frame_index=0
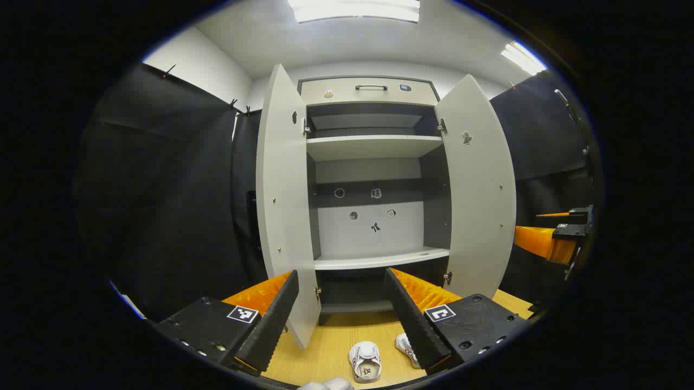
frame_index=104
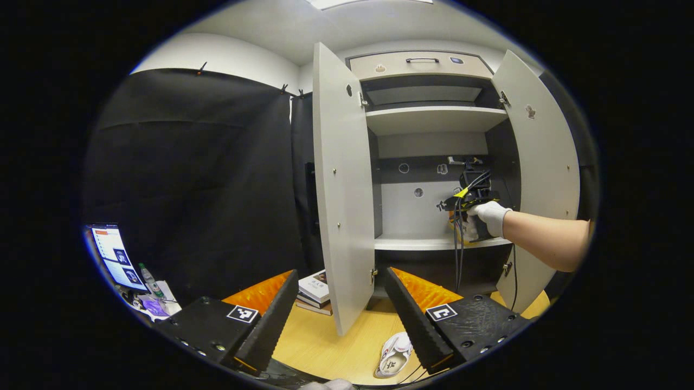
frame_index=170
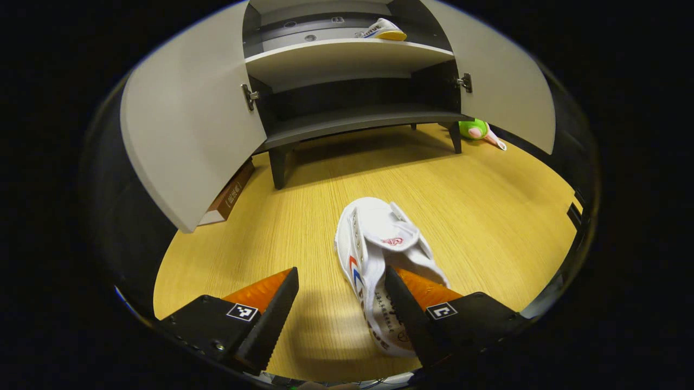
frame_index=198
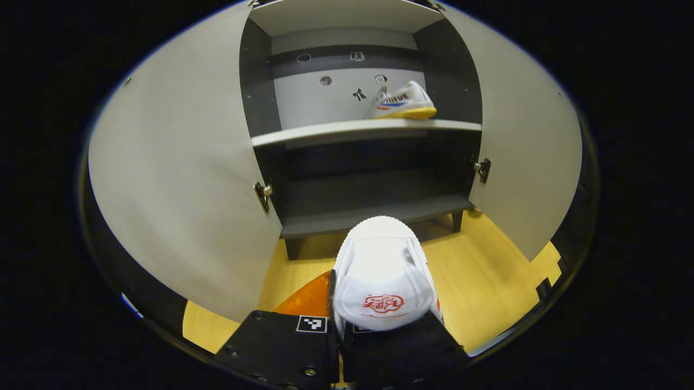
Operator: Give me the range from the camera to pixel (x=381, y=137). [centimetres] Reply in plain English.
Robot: Approximately 47.2 cm.
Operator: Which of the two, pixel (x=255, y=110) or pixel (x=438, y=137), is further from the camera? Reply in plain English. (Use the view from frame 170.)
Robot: Pixel (x=438, y=137) is further.
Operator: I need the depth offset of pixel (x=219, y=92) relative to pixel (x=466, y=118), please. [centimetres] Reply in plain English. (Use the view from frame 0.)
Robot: 60.9 cm, approximately.
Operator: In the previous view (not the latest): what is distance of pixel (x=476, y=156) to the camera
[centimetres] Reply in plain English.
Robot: Estimated at 34.6 cm.
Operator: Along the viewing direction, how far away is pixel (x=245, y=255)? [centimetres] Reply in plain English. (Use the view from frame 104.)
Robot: The camera is 75.6 cm from pixel (x=245, y=255).
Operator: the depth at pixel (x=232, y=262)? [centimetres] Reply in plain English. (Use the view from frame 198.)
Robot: That's 15.7 cm.
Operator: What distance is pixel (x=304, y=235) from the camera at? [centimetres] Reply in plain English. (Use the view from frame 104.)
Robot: Looks like 109.3 cm.
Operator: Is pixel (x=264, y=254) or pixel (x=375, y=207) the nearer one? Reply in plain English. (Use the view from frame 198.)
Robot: Pretty sure it's pixel (x=264, y=254).
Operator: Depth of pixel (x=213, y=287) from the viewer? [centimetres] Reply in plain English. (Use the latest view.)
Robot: Looks like 10.9 cm.
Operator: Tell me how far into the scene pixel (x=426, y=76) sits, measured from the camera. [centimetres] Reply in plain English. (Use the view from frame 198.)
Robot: Maybe 37.7 cm.
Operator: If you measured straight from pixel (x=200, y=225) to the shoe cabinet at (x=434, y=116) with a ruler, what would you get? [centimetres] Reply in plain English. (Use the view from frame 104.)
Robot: Around 103.6 cm, point to point.
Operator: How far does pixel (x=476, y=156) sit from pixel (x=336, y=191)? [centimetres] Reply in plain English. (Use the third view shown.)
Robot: About 37.2 cm.
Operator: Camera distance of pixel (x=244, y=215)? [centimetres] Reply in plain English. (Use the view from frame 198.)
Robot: 20.6 cm, roughly.
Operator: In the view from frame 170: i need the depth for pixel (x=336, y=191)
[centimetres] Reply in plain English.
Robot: 32.1 cm or so.
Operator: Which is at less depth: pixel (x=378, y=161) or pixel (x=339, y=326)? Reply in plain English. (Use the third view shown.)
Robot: It looks like pixel (x=339, y=326) is nearer.
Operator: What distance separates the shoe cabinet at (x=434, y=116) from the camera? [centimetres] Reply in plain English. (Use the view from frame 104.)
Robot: The shoe cabinet at (x=434, y=116) sits about 42.6 cm away.
